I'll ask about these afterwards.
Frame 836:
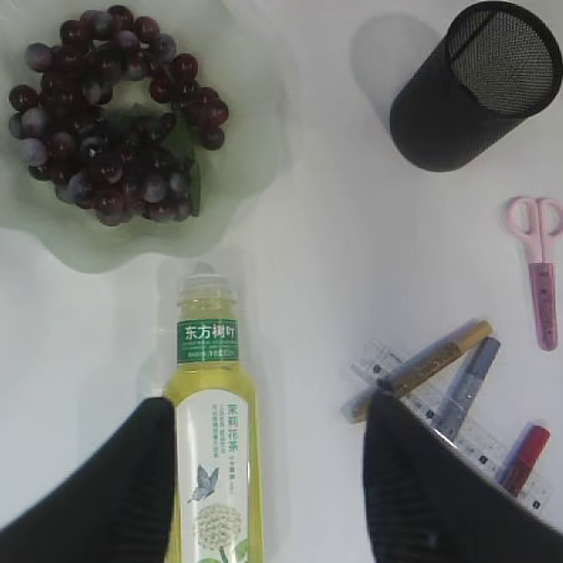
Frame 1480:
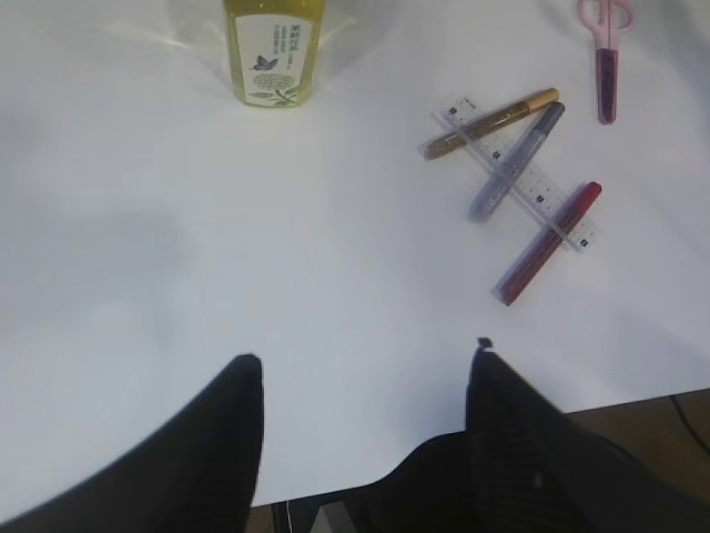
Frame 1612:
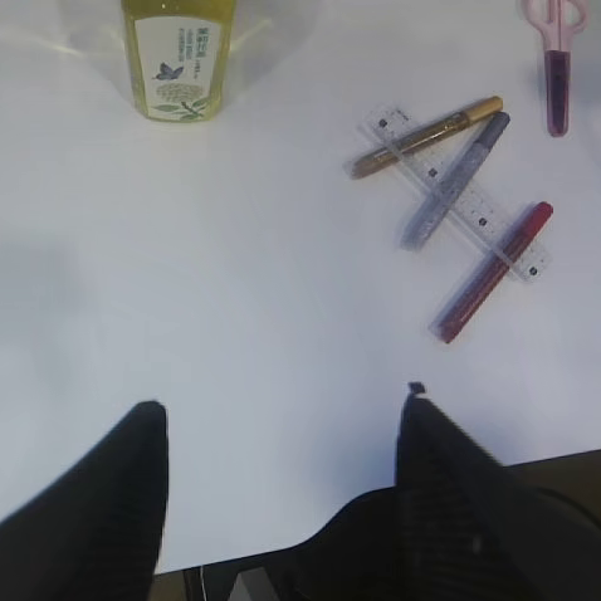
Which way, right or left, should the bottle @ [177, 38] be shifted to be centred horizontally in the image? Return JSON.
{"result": "right"}
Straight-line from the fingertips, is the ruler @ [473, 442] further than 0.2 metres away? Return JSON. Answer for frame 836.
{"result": true}
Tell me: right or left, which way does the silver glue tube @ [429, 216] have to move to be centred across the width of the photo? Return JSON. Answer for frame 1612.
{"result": "left"}
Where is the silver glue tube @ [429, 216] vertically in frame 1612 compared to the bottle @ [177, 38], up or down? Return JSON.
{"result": "down"}
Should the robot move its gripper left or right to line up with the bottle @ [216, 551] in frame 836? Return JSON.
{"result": "left"}
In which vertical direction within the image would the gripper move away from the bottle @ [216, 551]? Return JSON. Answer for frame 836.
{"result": "up"}
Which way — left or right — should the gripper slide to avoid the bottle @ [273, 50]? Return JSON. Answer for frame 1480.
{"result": "right"}
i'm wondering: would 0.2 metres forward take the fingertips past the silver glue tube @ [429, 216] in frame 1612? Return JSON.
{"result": false}
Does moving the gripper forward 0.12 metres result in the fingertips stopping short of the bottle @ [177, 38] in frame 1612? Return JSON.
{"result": true}
